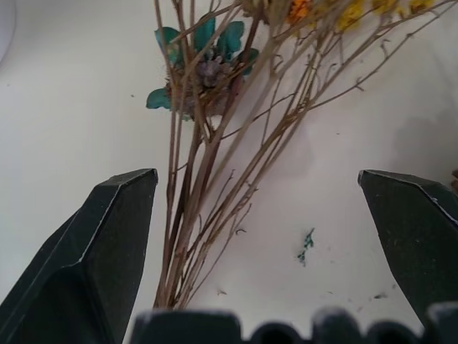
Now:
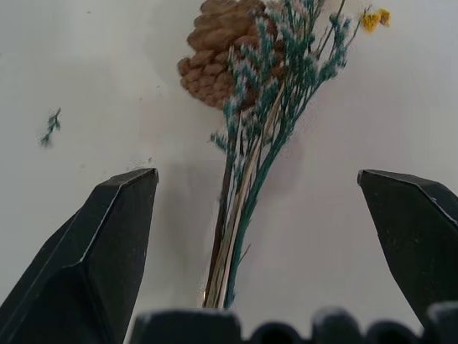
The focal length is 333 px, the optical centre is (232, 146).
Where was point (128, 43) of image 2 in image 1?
[361, 160]
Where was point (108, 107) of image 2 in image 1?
[345, 221]
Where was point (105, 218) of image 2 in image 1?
on the gripper
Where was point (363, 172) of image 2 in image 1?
on the gripper
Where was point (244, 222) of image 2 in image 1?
moved
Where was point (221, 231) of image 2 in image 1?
on the gripper
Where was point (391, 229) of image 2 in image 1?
on the gripper
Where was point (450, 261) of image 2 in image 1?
on the gripper
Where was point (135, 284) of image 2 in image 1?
on the gripper
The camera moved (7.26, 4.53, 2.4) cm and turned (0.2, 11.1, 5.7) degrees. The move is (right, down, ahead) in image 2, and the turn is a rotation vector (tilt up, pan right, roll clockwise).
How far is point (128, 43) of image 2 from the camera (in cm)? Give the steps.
Same point in image 1: (361, 160)
Lens distortion: small
Without the rotation = (361, 160) rotated by (-0.2, -11.1, -5.7) degrees = (292, 151)
Parallax in x = 292 - 128 = 164 px
Pixels from centre = 292 - 232 = 60 px
Depth = (focal length * move right - pixels from centre * move ahead) / parallax = (333 * 7.26 - 60 * 2.4) / 164 = (2417.58 - 144) / 164 = 2273.58 / 164 = 13.9 cm
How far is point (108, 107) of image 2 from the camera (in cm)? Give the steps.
Same point in image 1: (345, 221)
Lens distortion: small
Without the rotation = (345, 221) rotated by (-0.2, -11.1, -5.7) degrees = (283, 211)
Parallax in x = 283 - 108 = 175 px
Pixels from centre = 283 - 232 = 51 px
Depth = (focal length * move right - pixels from centre * move ahead) / parallax = (333 * 7.26 - 51 * 2.4) / 175 = (2417.58 - 122.4) / 175 = 2295.18 / 175 = 13.1 cm
